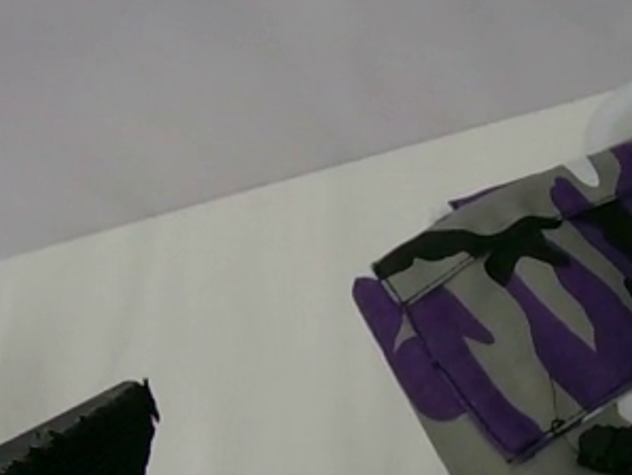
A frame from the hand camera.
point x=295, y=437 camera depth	508 mm.
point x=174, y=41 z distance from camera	533 mm.
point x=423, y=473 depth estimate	454 mm.
